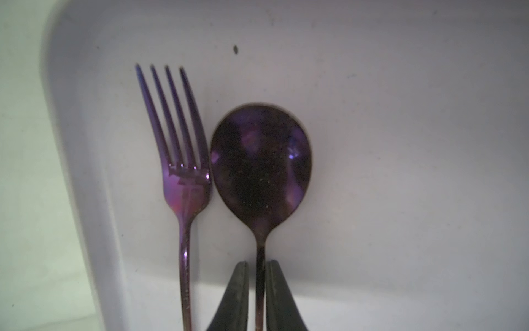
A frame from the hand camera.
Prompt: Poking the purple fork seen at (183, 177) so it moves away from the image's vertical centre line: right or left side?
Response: right

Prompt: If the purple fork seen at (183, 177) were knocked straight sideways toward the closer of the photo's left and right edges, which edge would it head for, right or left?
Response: left

